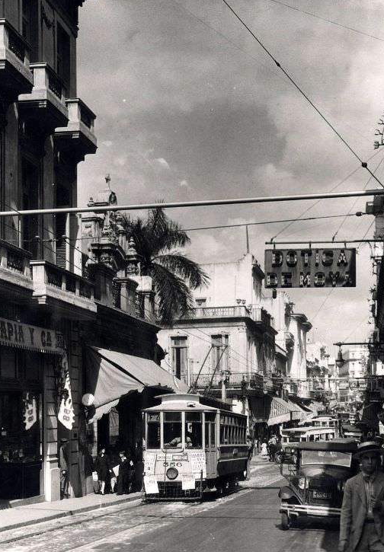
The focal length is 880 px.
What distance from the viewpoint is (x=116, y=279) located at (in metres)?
33.4

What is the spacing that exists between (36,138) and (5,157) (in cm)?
271

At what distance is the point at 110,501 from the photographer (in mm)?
24236

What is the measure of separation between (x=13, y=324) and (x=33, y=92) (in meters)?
6.47

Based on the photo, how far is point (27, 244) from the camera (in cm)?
2423

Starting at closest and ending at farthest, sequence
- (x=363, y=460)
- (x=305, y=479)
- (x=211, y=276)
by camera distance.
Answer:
(x=363, y=460) < (x=305, y=479) < (x=211, y=276)

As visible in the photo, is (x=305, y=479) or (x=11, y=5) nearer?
(x=305, y=479)

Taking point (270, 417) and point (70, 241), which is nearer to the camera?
point (70, 241)

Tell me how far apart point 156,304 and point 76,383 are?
56.3 ft

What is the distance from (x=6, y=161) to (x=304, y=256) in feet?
26.3

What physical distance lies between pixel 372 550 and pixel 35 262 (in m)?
15.0

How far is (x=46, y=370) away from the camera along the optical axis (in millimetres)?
24484

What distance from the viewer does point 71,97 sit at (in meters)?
27.6

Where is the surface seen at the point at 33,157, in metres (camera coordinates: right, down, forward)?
(-4.46, -3.31, 24.68)

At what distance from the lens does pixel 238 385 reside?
6621 cm

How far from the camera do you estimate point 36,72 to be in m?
23.8

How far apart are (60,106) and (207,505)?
1170 centimetres

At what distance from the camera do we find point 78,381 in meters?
26.9

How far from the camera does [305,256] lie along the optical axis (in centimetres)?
1990

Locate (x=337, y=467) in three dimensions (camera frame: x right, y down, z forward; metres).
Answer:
(2.95, 3.90, 18.00)

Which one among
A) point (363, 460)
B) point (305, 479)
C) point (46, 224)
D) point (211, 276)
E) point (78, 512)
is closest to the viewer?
point (363, 460)

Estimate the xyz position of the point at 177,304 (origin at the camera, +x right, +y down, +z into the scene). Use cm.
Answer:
(-68, 139, 4240)

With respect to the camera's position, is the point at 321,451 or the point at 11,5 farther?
the point at 11,5
